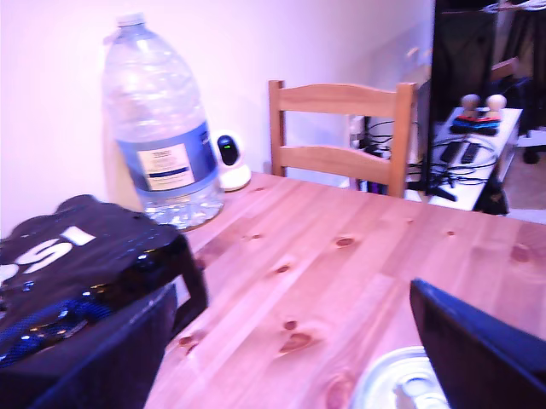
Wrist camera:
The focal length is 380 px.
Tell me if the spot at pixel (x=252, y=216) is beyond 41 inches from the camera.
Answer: no
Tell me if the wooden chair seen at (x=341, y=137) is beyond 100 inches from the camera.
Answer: no
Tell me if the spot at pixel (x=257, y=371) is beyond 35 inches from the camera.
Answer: no
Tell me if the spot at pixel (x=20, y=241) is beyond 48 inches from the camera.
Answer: no
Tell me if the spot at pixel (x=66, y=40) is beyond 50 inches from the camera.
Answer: no
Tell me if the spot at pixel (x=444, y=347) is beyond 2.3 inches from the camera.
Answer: yes
